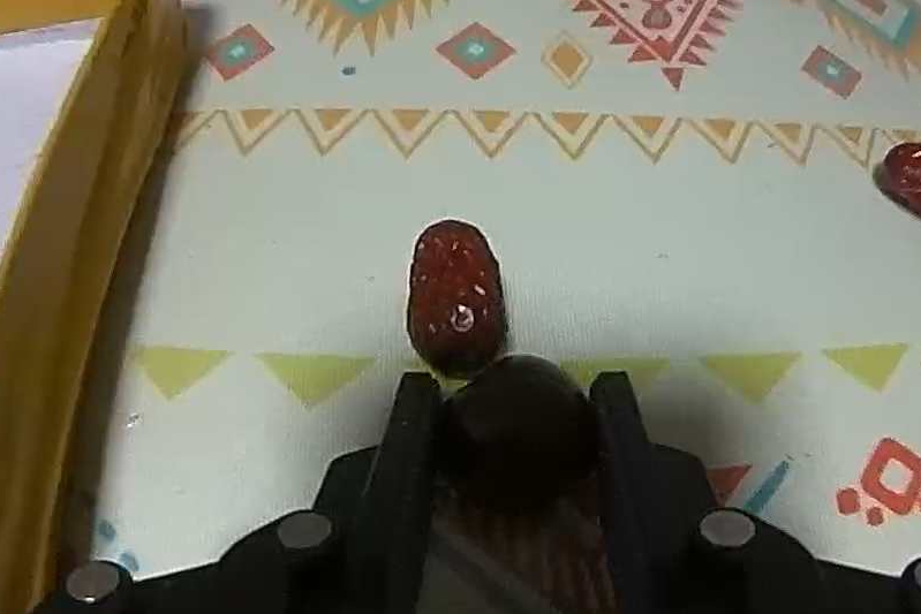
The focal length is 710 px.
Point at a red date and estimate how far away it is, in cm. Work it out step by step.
Pixel: (453, 294)
Endpoints: (406, 301), (505, 301)
Size in pixels = 505 - 406 = 99 px
True size ≈ 1.9 cm
Distance = focal length · true size / size in pixels = 710 · 1.9 / 99 = 13.6 cm
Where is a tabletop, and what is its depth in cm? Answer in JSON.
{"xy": [638, 144], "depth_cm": 18.2}
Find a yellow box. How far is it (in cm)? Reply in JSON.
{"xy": [60, 166], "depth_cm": 11.6}
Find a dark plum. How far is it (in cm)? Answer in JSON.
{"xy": [519, 434], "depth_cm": 11.1}
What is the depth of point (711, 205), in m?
0.172
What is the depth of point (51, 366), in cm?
10.8
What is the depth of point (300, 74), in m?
0.191
